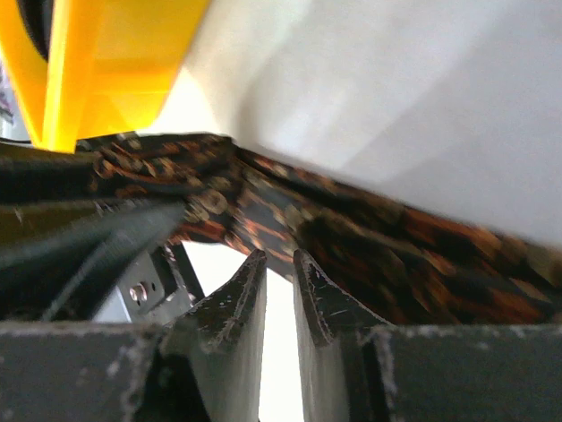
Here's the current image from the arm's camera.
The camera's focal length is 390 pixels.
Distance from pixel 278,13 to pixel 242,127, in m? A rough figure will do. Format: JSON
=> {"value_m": 0.05}
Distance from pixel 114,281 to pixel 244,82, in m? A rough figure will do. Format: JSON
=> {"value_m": 0.10}
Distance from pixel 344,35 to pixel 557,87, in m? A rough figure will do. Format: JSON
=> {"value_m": 0.06}
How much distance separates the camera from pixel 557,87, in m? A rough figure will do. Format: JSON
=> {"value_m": 0.09}
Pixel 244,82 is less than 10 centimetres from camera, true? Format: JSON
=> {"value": false}
